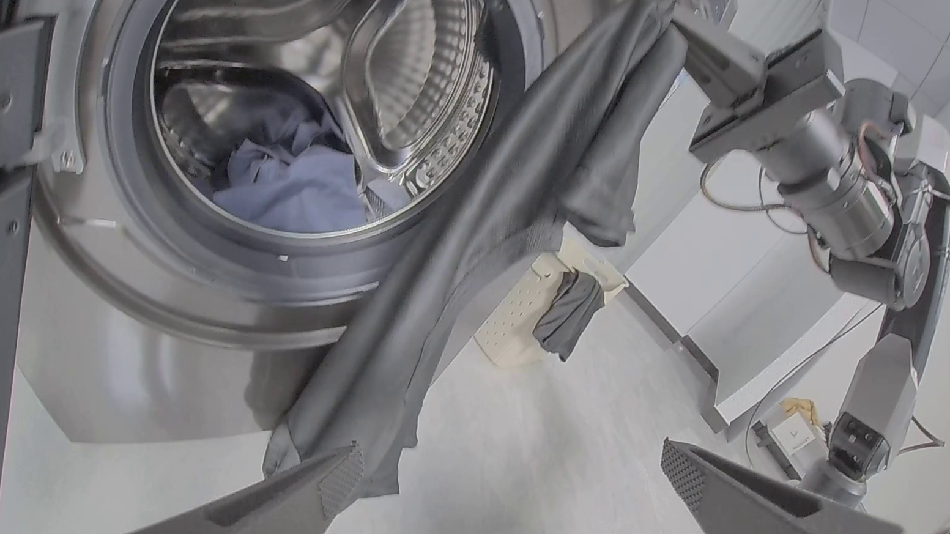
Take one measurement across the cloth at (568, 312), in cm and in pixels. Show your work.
Actual size ≈ 20.2 cm
Edge pixels: (545, 350), (592, 276)
Apparent size = √((592 - 545)² + (350 - 276)²) = 88 px
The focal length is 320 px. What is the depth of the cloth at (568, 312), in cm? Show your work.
Distance from the camera = focal length · actual size / apparent size = 320 · 20.2 / 88 = 73.5 cm
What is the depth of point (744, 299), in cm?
205.0
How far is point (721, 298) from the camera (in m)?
2.110
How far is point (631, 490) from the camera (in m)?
0.761
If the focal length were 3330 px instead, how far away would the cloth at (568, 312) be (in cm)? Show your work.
Distance from the camera = focal length · actual size / apparent size = 3330 · 20.2 / 88 = 764.4 cm
